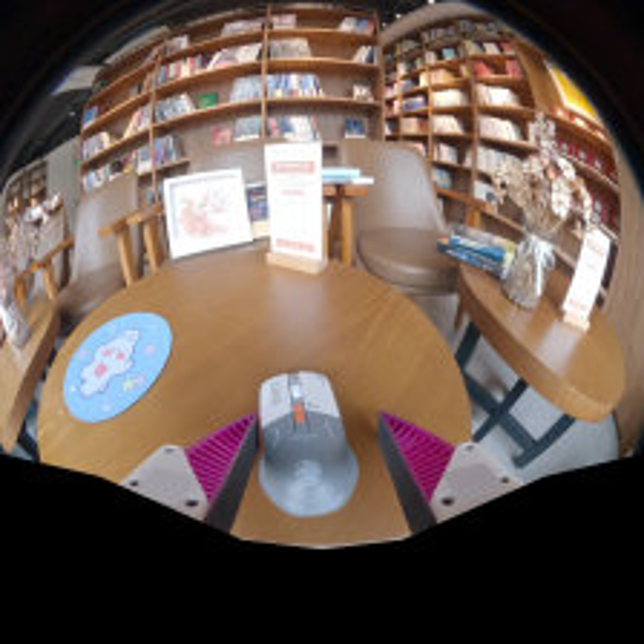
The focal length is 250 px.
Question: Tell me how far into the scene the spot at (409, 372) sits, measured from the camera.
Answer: about 247 mm

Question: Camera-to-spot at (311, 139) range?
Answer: about 1452 mm

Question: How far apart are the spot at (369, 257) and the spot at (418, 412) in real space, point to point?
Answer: about 599 mm

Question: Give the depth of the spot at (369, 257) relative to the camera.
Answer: about 737 mm

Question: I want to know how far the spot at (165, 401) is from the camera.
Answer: about 207 mm

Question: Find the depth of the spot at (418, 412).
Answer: about 209 mm

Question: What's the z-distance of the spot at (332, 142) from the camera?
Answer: about 1514 mm

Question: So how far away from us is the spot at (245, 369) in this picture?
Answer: about 247 mm

